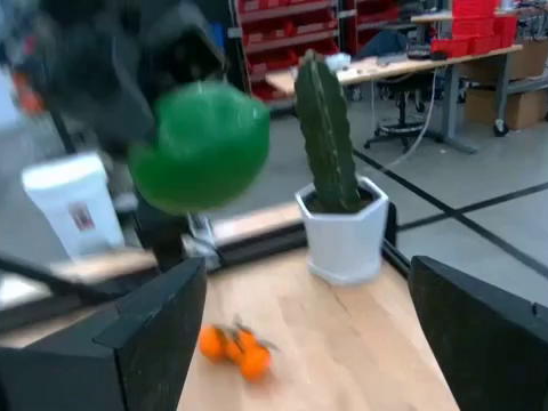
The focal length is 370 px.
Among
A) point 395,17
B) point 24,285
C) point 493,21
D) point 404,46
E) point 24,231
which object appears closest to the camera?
point 24,285

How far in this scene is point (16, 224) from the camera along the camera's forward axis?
114.39 inches

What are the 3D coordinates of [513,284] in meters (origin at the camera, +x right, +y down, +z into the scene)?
(1.087, 0.361, 1.670)

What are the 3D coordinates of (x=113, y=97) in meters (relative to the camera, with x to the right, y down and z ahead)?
(-0.085, -0.057, 0.194)

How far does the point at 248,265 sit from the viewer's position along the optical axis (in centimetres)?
69.3

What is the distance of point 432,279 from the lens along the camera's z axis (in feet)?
0.305

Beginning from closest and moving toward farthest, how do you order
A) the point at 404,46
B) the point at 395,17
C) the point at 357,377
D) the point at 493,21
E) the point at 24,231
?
the point at 357,377 → the point at 493,21 → the point at 24,231 → the point at 404,46 → the point at 395,17

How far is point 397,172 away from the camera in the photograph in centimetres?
284.4

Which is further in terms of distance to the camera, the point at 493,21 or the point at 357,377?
the point at 493,21

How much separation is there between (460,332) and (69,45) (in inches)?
8.75

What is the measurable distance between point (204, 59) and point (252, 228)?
0.528 m

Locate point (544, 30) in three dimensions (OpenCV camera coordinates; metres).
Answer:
(2.176, -1.413, 2.971)

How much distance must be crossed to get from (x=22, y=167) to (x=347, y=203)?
4813mm

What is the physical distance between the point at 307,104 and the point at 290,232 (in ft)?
0.998

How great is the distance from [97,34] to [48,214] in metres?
2.332

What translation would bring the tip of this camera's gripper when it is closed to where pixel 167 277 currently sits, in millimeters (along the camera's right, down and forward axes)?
(-35, -2, -21)

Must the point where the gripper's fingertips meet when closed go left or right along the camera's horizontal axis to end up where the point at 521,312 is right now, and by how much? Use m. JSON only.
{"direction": "right", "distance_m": 0.037}

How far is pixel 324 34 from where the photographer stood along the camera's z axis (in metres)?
4.212

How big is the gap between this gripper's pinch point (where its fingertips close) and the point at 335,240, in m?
0.455

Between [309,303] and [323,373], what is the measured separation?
5.13 inches

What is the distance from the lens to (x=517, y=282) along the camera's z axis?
1681 millimetres

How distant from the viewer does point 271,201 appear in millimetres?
2744

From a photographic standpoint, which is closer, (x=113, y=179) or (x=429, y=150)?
(x=113, y=179)

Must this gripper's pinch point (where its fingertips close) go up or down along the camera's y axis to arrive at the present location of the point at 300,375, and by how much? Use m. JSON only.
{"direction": "down", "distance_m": 0.199}

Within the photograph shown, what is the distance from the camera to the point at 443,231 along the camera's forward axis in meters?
2.098

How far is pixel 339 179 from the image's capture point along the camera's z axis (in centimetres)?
54.5

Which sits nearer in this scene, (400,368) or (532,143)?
(400,368)
